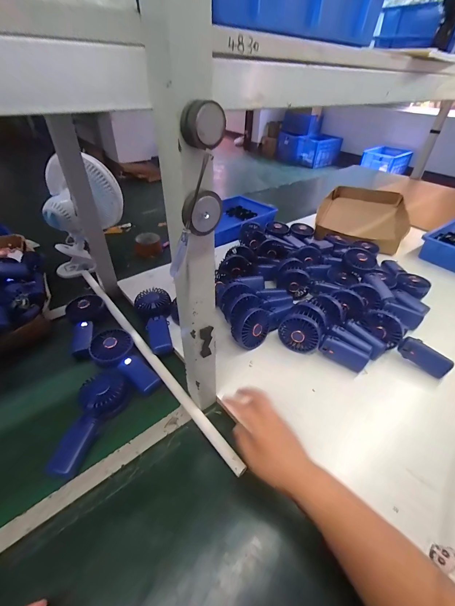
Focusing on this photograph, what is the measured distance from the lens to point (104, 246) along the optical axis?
703 millimetres

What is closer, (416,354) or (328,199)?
(416,354)

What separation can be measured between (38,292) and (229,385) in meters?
0.497

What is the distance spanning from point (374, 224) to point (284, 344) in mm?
843

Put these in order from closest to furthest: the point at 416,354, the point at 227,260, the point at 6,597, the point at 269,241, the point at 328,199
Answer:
1. the point at 6,597
2. the point at 416,354
3. the point at 227,260
4. the point at 269,241
5. the point at 328,199

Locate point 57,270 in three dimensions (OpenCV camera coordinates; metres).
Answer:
(-0.503, -0.097, 0.830)

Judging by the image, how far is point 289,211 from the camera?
164.9cm

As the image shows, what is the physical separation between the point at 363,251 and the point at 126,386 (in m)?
0.685

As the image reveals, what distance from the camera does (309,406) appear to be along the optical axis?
0.517 metres

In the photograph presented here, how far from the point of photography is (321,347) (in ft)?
1.922

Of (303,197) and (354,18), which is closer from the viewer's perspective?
(354,18)

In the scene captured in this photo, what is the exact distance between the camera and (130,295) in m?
0.746

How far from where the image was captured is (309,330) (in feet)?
1.878

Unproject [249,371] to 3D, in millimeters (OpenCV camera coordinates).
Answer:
(45, 138, 570)

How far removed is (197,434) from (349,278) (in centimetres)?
56.6

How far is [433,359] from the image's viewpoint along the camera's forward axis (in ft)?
1.840

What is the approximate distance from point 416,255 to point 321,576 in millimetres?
909

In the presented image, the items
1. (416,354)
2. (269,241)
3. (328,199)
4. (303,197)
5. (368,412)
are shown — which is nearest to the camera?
(368,412)

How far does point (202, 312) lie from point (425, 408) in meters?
0.465

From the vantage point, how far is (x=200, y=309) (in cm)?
36.4

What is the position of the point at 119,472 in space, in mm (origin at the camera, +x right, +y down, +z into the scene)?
(-166, 260, 431)

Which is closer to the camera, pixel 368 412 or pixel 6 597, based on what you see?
pixel 6 597

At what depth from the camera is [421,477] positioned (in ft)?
1.417
